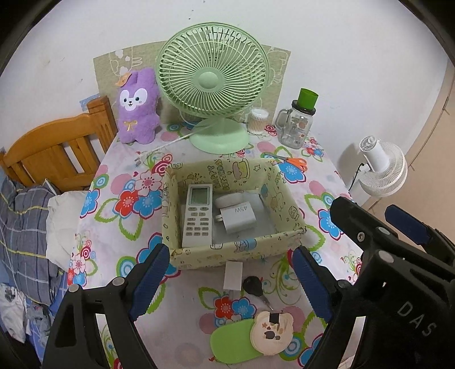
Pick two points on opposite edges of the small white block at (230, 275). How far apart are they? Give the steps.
Physical size: about 2.6 cm
Edge pixels: (224, 275), (242, 277)
Apparent size = sqrt((242 - 224)^2 + (277 - 275)^2) = 18 px
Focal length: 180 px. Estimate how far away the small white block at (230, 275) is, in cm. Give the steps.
Distance = focal length * physical size / apparent size = 180 * 2.6 / 18 = 26.0 cm
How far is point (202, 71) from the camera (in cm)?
23.9
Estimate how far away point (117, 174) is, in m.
0.377
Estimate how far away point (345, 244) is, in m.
0.324
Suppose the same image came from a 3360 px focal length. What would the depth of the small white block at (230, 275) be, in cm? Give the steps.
Distance = focal length * physical size / apparent size = 3360 * 2.6 / 18 = 485.3 cm
